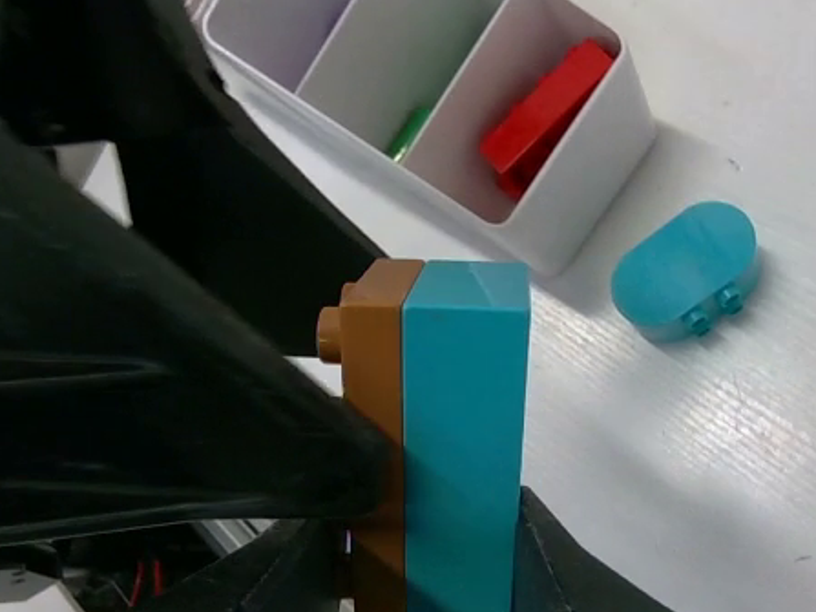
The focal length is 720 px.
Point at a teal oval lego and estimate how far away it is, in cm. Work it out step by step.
Position in the image: (694, 271)
Edge pixels: (628, 320), (753, 231)
Size in the image = √((753 − 628)² + (320 − 231)²) = 153 px
True size ≈ 6.0 cm
Depth = focal length × true size / size in the image = 720 × 6.0 / 153 = 28.2 cm
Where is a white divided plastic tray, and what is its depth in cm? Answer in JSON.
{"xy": [349, 55], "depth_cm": 30.6}
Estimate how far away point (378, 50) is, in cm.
31.3
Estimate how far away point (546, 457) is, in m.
0.346
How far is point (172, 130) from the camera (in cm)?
15.7
